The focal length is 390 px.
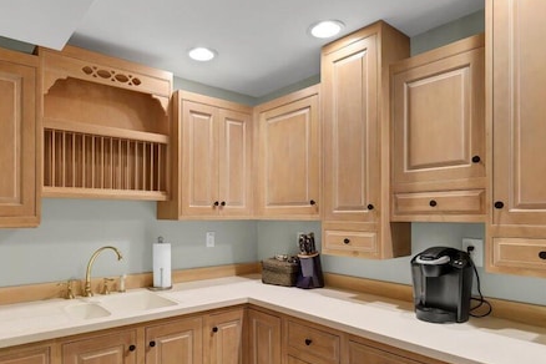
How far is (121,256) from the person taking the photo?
2353 mm

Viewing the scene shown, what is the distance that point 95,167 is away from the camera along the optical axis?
228 centimetres

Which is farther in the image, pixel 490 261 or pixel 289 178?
pixel 289 178

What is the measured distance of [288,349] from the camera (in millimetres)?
2038

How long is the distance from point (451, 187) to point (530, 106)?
434mm

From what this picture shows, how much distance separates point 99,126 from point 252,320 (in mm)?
1454

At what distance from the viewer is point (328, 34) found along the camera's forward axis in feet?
7.33

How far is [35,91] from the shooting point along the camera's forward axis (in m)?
1.85

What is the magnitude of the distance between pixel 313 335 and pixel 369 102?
4.08 ft

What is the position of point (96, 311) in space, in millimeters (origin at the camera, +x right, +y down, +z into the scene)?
(-991, 724, 2013)

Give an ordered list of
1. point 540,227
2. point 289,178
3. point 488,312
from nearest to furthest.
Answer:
point 540,227 → point 488,312 → point 289,178

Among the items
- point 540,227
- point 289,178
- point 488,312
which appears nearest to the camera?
point 540,227

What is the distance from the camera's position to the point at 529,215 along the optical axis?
5.27ft

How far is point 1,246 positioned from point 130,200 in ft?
2.46

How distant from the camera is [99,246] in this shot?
7.53 ft

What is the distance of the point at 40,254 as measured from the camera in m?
2.05

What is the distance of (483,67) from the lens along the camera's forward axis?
1.85m

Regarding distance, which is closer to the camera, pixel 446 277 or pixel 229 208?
pixel 446 277

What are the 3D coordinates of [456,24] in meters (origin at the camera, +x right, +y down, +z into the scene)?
(0.92, -0.79, 2.16)

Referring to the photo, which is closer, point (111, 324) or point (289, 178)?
point (111, 324)

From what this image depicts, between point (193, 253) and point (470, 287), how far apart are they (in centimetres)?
176

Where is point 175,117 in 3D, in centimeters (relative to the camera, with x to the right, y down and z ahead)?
(-64, -41, 246)

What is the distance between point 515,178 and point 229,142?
167 centimetres
